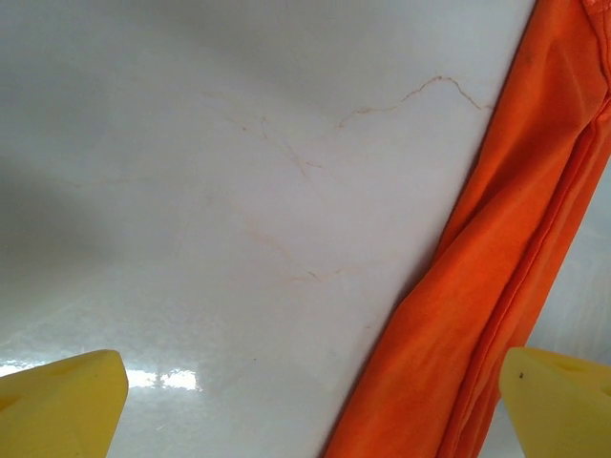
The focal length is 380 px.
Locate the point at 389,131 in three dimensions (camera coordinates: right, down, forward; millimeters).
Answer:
(37, -44, 168)

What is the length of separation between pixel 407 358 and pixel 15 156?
0.19 metres

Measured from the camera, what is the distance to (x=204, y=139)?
12.4 centimetres

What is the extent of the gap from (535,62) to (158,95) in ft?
0.67

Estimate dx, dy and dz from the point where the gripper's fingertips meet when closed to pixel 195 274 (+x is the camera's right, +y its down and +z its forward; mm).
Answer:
(-41, -18, 41)

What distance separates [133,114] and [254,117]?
0.130 ft

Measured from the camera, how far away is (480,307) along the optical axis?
237mm

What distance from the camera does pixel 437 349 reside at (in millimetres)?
220

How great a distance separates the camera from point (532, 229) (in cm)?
24.6

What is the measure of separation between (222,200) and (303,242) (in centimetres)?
4.0

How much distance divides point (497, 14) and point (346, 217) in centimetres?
13.3

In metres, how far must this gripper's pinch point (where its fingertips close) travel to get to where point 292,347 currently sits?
0.08

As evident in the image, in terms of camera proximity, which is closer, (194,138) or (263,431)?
(194,138)

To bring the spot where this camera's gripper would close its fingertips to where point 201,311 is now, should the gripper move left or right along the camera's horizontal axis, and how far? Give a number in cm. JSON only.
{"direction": "left", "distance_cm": 4.0}

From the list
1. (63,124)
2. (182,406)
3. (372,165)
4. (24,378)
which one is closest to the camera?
(24,378)

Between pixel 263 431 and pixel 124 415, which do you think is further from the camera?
pixel 263 431

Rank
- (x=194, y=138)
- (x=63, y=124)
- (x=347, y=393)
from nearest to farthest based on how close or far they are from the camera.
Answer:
1. (x=63, y=124)
2. (x=194, y=138)
3. (x=347, y=393)

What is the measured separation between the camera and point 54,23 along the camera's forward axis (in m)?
0.10

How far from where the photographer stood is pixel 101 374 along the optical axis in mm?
85

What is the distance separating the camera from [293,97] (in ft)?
0.45

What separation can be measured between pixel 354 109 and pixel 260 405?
0.14 meters

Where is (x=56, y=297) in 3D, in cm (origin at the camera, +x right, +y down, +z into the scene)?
(-7.5, 2.1, 11.1)

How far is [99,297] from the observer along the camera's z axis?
0.12m

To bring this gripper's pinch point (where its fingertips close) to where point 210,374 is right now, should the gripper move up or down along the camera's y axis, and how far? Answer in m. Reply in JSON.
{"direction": "down", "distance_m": 0.023}

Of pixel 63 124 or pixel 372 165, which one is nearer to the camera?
pixel 63 124

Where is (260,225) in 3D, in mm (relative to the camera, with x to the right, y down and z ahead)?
(-18, -1, 144)

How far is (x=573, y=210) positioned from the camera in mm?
273
